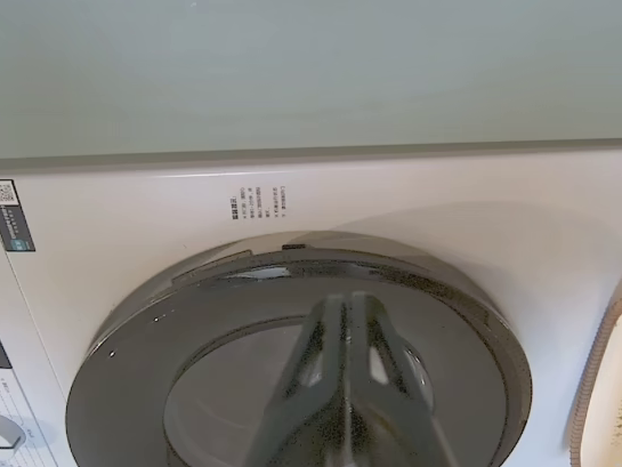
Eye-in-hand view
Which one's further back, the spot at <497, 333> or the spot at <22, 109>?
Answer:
The spot at <497, 333>
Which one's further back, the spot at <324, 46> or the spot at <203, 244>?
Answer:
The spot at <203, 244>
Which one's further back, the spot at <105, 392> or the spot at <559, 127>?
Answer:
The spot at <105, 392>
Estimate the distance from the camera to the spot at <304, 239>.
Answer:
0.492 meters
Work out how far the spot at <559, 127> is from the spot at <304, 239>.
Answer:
0.236 meters
